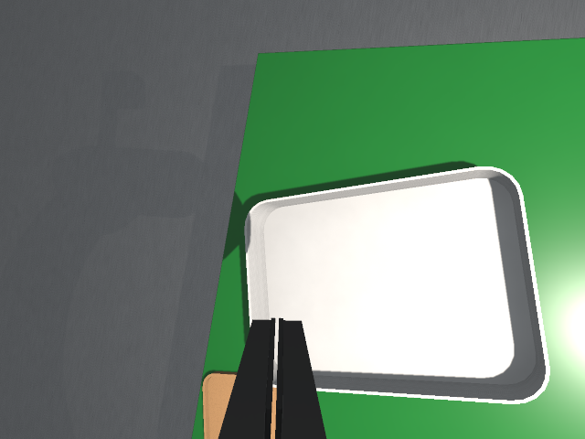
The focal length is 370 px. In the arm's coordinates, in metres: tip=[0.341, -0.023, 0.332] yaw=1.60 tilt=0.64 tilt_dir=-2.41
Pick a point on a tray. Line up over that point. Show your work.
Tray: pixel (406, 286)
Going straight down, the gripper lands at: (406, 276)
Offset right in the picture ≈ 0.000 m
Offset up in the picture ≈ -0.011 m
Picture right, in the arm's axes = (cos(yaw), sin(yaw)) = (cos(1.60), sin(1.60)) = (-0.029, 1.000)
Picture up, in the arm's axes = (-sin(yaw), cos(yaw)) = (-1.000, -0.029)
Move = offset right × picture right + offset up × picture up = 0.000 × (-0.029, 1.000) + (-0.011) × (-1.000, -0.029) = (0.011, 0.000) m
Goal = tip + move = (0.341, -0.023) + (0.011, 0.000) = (0.352, -0.023) m
Distance to move = √(0.011² + 0.000²) = 0.011 m
Lined up before moving (within 0.02 m)? 0.011 < 0.02, so yes
